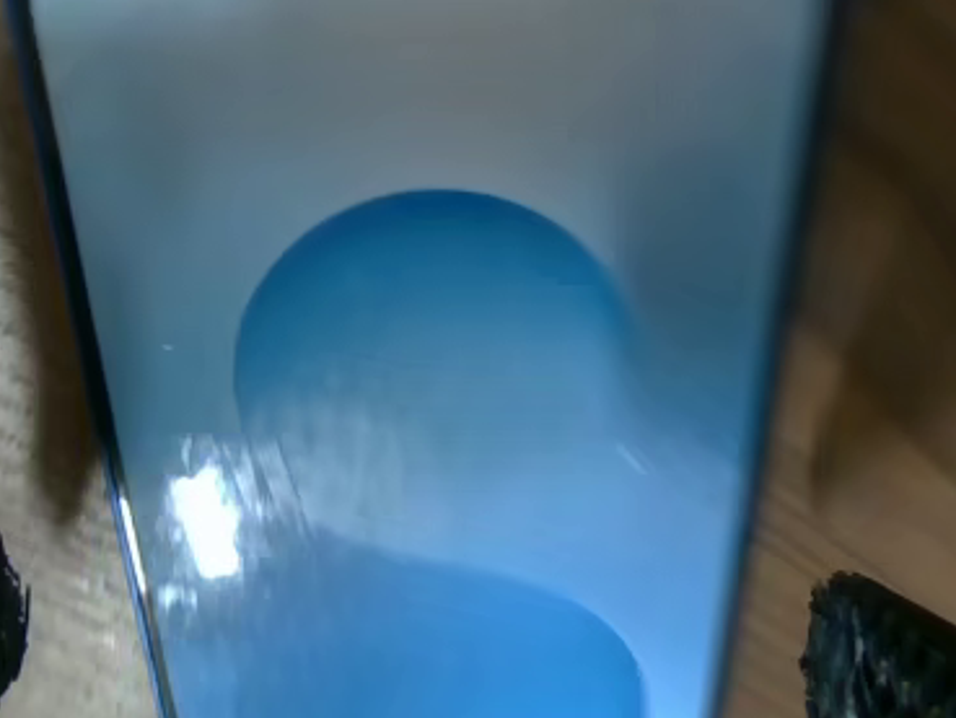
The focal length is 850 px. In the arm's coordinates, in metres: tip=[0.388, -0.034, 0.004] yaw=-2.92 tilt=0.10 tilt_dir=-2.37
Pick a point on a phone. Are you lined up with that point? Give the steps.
Phone: at (426, 102)
Going straight down, the gripper lands at: (400, 567)
Gap right in the image ~ 0.002 m
Gap up in the image ~ 0.056 m
Image right, in the arm's axes = (cos(yaw), sin(yaw)) = (cos(-2.92), sin(-2.92)) = (-0.976, -0.220)
Image up, in the arm's axes = (-sin(yaw), cos(yaw)) = (0.220, -0.976)
Move = gap right * image right + gap up * image up = 0.002 * (-0.976, -0.220) + 0.056 * (0.220, -0.976) = (0.010, -0.055) m
Goal = tip + move = (0.388, -0.034) + (0.010, -0.055) = (0.398, -0.089) m
Length of the move = sqrt(0.010**2 + (-0.055)**2) = 0.056 m
Lined up (within 0.02 m)? 0.056 >= 0.02, so no
